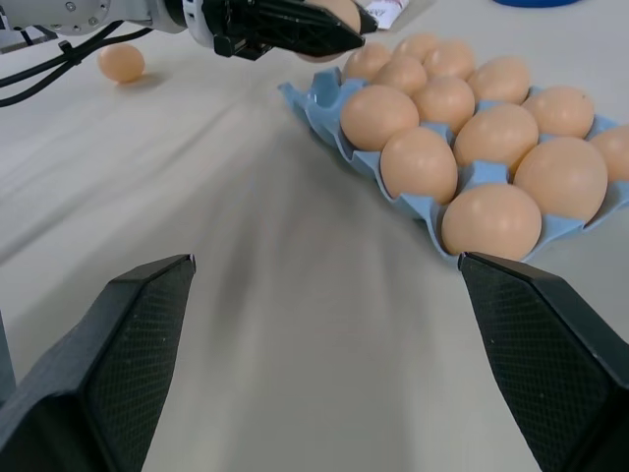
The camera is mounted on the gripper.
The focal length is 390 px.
depth of point (461,69): 11.6 inches
point (292,311) → point (536,341) length: 5.3 inches
point (292,311) range from camera: 7.7 inches
estimated 3D distance, point (461,69) to point (452,46): 0.8 inches
